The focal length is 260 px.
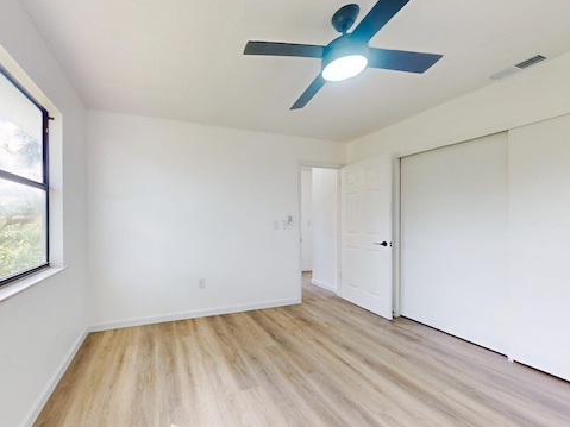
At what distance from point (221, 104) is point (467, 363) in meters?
3.25

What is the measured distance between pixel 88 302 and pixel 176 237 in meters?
1.12

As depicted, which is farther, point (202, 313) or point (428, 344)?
point (202, 313)

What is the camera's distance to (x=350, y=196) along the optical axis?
12.6ft

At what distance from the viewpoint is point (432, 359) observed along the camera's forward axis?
233 centimetres

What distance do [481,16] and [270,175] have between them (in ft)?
7.95

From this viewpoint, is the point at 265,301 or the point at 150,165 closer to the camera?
the point at 150,165

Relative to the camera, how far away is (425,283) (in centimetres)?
311

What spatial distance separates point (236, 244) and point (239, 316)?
0.90m

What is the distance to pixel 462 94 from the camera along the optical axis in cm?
266

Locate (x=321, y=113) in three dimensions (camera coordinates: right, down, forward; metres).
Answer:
(0.38, -1.10, 2.95)

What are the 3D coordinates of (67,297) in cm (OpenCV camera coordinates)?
(-184, 71, 202)

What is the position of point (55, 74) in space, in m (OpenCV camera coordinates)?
(-1.71, -1.03, 1.82)

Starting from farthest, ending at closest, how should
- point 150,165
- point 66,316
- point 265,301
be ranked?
point 265,301 > point 150,165 > point 66,316

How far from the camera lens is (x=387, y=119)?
10.6 ft

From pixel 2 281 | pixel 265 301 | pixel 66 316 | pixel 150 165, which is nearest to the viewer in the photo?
pixel 2 281

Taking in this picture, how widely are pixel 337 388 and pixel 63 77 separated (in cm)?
320

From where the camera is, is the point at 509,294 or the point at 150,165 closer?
the point at 509,294

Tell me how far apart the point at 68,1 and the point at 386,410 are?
3.06 metres

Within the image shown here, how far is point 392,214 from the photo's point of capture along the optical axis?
325cm

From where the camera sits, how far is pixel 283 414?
5.24 ft

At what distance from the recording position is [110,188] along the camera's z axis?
271 cm

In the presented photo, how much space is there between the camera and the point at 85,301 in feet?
8.20
